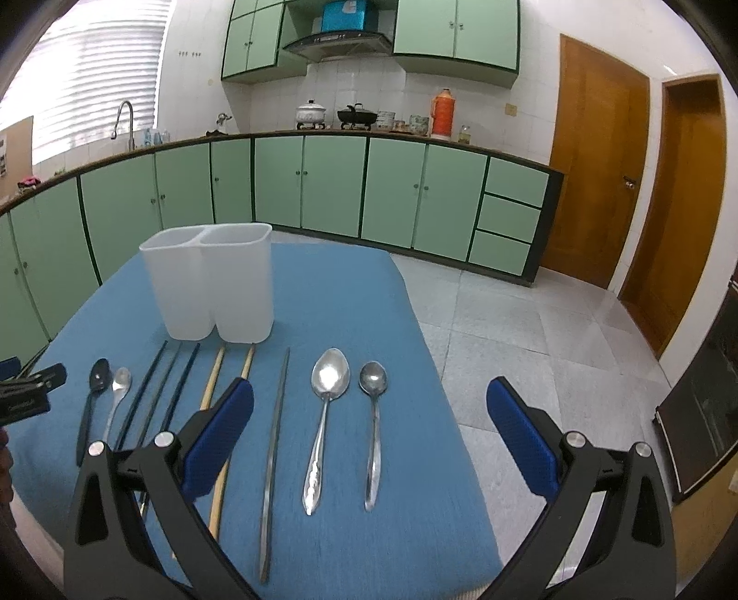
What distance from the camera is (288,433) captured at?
214 mm

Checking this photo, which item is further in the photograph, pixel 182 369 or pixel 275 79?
pixel 275 79

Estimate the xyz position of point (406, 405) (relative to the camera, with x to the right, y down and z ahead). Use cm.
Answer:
(3.3, 9.7, 25.4)

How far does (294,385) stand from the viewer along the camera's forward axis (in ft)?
0.85

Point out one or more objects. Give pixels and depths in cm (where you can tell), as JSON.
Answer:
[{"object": "smaller silver spoon", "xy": [374, 416], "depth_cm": 23.9}, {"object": "blue cloth", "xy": [360, 300], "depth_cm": 39.9}, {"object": "metal chopstick", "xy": [275, 433], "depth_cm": 20.9}, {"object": "black spoon", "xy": [95, 393]}, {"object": "large silver spoon", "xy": [325, 406], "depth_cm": 23.9}, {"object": "small silver spoon", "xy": [118, 393]}]

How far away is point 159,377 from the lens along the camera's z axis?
0.23 m

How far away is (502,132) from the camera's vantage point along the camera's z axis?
1.65m

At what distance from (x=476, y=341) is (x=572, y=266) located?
5.008 ft

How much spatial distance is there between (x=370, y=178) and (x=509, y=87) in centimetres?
127.7

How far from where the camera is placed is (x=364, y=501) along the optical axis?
17.0 cm

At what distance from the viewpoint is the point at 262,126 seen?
86.54 inches

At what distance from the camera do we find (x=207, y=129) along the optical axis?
1789 mm

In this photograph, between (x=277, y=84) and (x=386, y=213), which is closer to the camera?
(x=386, y=213)

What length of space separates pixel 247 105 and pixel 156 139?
109.8cm

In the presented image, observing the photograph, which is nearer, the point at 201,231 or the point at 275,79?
the point at 201,231

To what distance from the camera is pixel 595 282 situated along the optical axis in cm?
188.7

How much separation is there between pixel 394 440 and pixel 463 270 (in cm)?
167.4

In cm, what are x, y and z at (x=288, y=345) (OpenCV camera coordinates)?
(-9.3, 4.8, 30.5)
